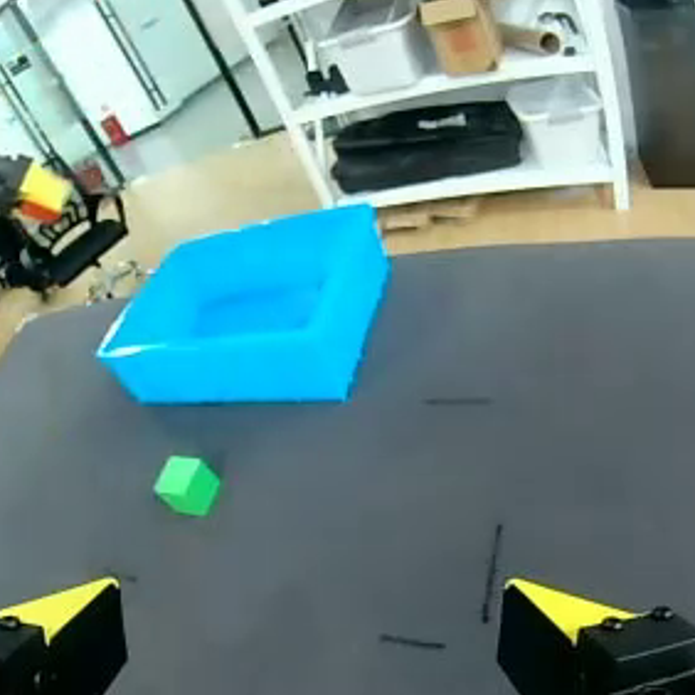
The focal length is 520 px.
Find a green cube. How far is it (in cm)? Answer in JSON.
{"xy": [186, 486], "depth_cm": 35.1}
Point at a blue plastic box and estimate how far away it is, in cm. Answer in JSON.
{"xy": [255, 314], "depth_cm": 50.7}
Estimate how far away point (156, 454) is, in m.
0.432
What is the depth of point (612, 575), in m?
0.231
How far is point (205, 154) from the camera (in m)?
3.627
